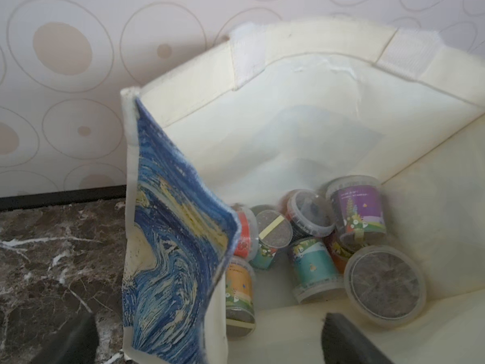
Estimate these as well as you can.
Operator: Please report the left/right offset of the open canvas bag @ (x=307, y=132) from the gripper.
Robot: Right: 10.9 cm.
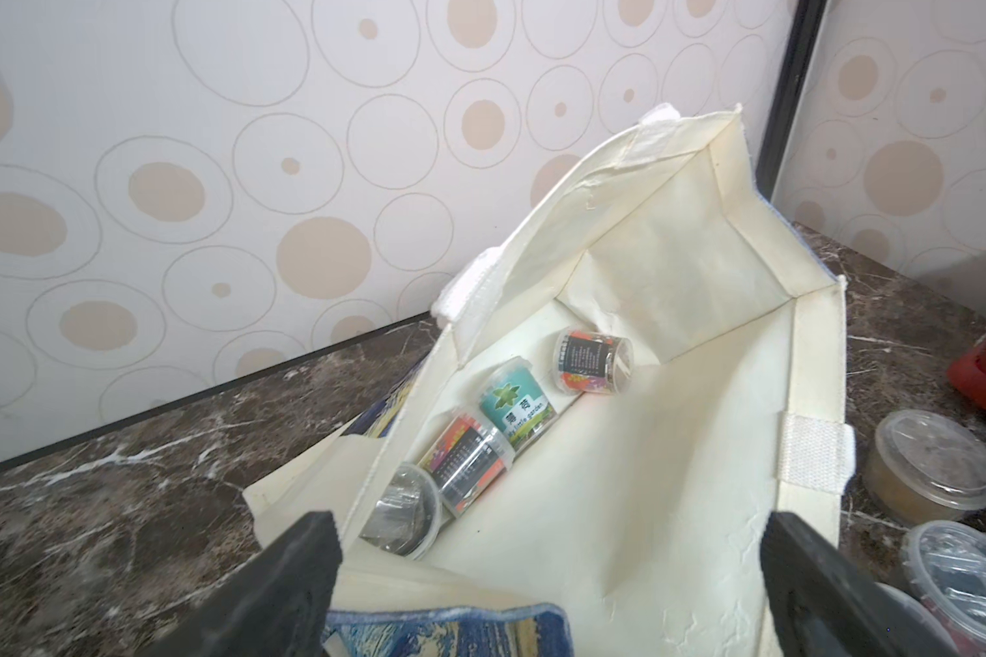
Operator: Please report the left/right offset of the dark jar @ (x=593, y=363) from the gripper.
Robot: Right: 4.4 cm.
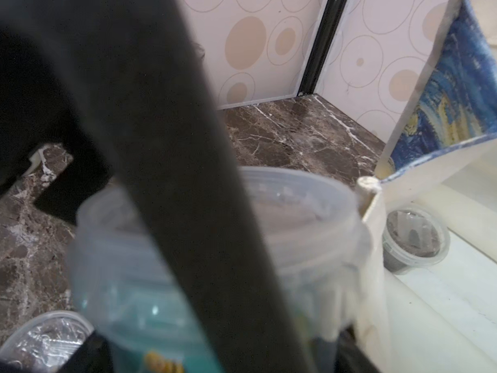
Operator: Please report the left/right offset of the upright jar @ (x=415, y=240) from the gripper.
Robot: Right: 22.3 cm.
